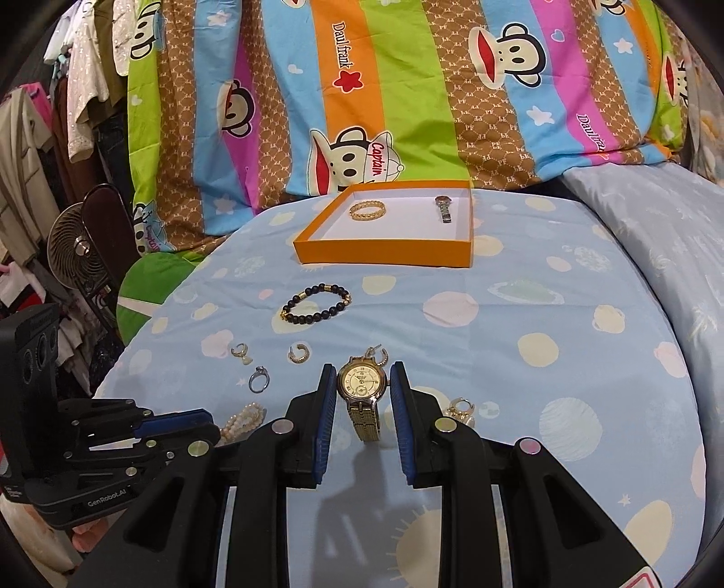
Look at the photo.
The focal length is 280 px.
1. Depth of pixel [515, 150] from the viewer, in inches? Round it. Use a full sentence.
Pixel [515, 150] sits 17 inches from the camera.
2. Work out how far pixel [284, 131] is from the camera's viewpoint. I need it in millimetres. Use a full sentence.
The depth of pixel [284, 131] is 593 millimetres.
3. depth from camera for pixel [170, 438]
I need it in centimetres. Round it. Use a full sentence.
The distance from the camera to pixel [170, 438] is 13 centimetres.
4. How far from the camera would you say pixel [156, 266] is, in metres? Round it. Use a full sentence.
Pixel [156, 266] has a depth from the camera of 0.54 metres.
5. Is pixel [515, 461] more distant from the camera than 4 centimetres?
Yes
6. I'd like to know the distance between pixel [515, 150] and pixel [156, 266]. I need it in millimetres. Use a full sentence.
Pixel [515, 150] and pixel [156, 266] sit about 830 millimetres from each other.
